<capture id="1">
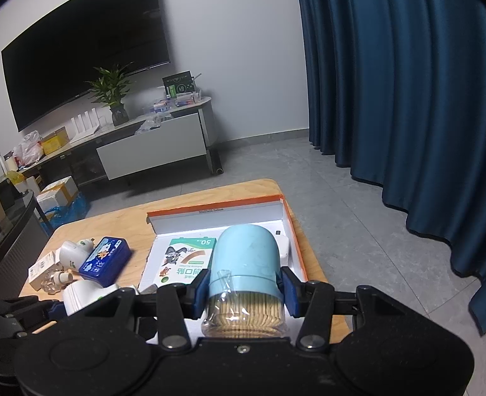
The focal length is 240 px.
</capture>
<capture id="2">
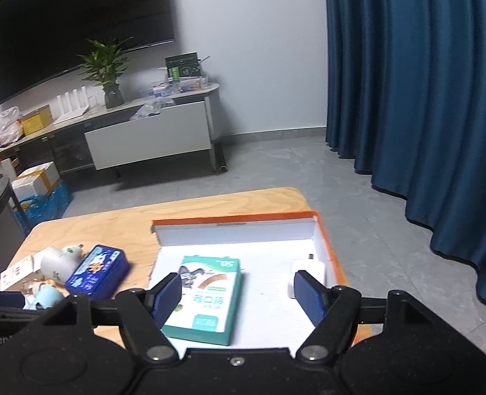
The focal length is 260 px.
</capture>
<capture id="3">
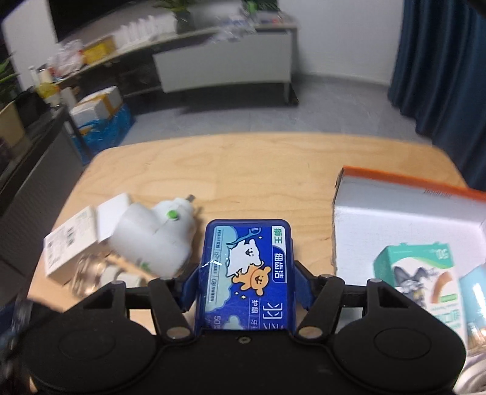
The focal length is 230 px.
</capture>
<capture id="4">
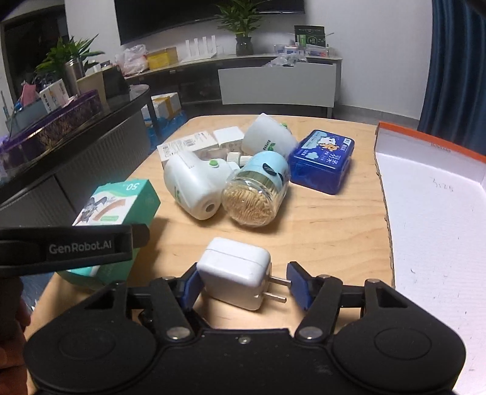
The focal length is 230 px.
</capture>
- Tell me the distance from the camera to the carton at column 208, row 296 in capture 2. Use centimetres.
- 25.2 cm.
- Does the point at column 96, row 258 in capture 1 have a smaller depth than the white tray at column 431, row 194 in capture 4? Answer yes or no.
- No.
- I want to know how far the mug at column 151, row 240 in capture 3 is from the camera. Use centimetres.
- 14.4 cm.
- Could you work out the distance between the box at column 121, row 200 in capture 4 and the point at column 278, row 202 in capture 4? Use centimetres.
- 12.9 cm.
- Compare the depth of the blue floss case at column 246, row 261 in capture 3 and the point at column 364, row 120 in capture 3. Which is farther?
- The point at column 364, row 120 in capture 3.
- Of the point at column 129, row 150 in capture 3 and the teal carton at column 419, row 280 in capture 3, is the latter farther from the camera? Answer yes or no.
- No.
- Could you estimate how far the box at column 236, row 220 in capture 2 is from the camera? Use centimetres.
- 34.3 cm.
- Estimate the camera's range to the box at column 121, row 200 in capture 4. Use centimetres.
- 16.5 cm.
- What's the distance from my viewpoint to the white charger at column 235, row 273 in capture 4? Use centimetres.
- 12.1 cm.
